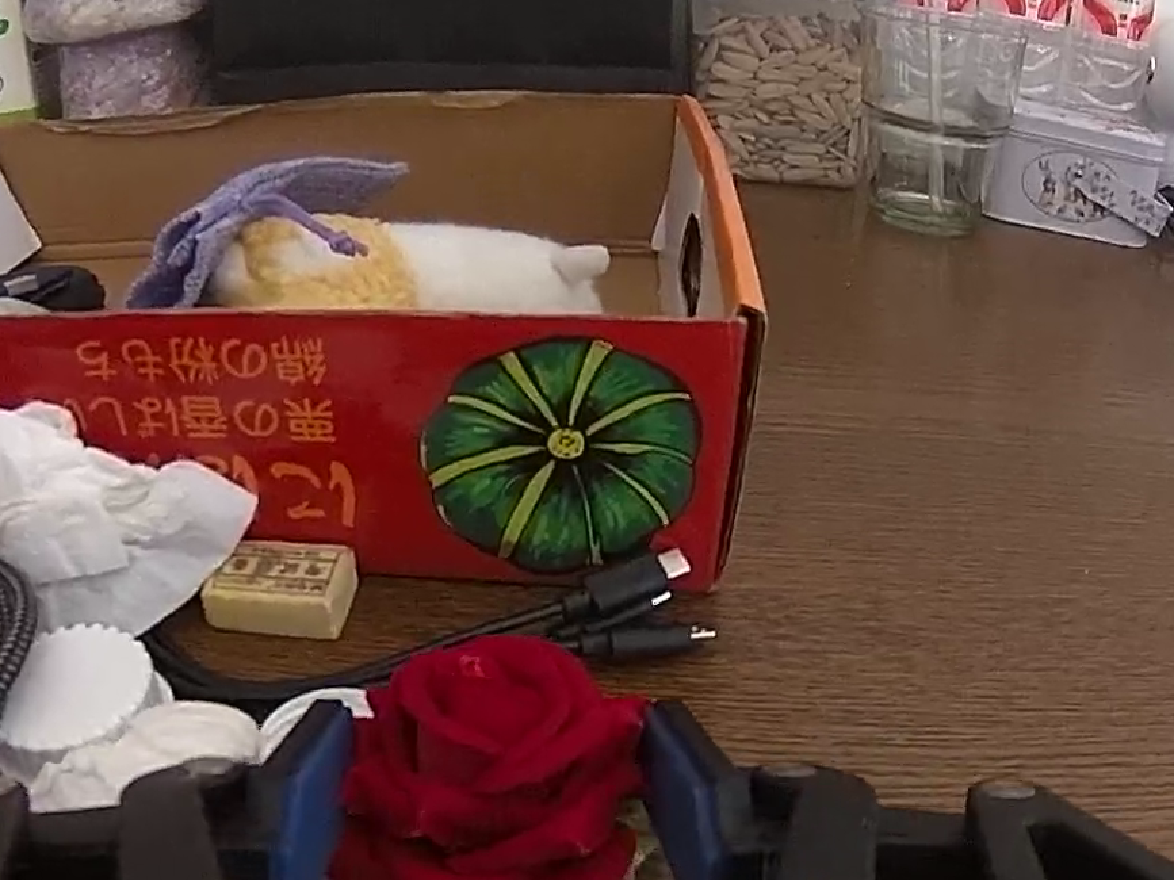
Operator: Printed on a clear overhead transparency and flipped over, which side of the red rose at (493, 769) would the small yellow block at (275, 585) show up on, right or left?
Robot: Right
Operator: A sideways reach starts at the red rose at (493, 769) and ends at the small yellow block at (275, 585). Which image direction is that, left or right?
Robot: Left
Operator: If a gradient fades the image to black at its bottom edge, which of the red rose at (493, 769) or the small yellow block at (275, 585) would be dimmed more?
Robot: The red rose
